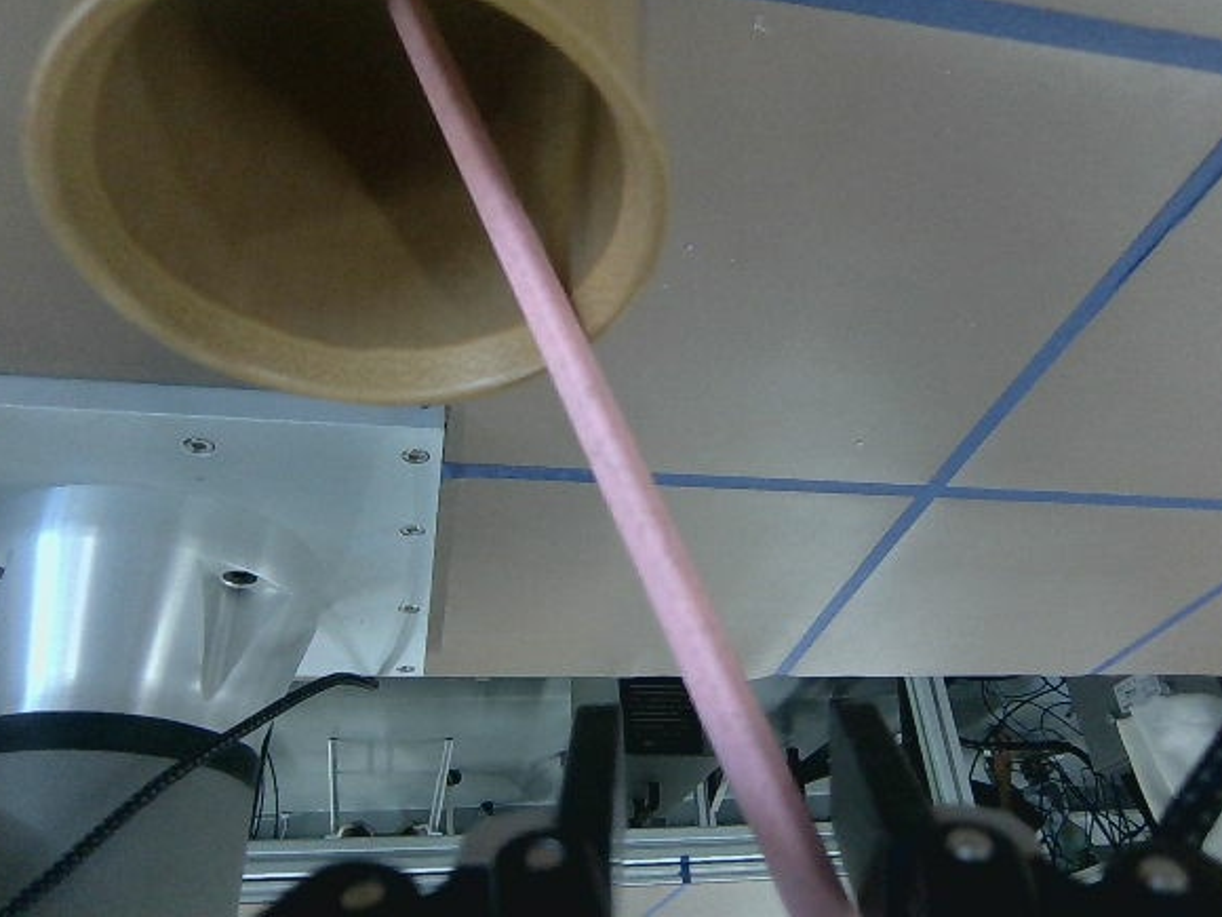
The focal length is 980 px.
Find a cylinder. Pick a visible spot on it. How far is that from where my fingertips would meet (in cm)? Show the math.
Where the fingertips would meet: pixel (723, 764), depth ~ 16.0 cm
Cylinder: pixel (241, 169), depth ~ 16.4 cm
Forward = object depth - fingertip depth = 16.4 - 16.0 = 0.4 cm
Right of the fingertips ~ -8.0 cm
Down from the fingertips ~ -9.8 cm
Distance = sqrt(forward**2 + right**2 + down**2) = sqrt(0.4**2 + (-8.0)**2 + (-9.8)**2) = 12.7 cm
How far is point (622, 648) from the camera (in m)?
0.59
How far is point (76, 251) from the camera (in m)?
0.13
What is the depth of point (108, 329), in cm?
33.0
